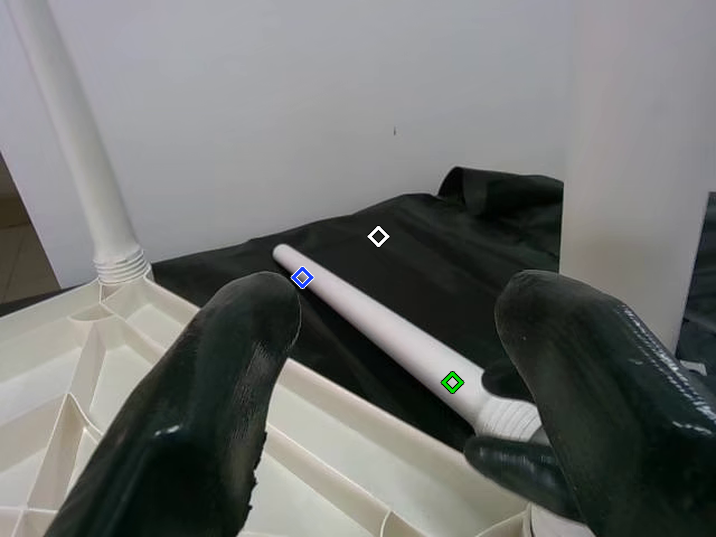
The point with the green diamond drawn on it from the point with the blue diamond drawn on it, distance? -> 0.227 m
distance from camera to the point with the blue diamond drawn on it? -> 0.482 m
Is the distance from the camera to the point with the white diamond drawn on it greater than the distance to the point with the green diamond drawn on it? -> Yes
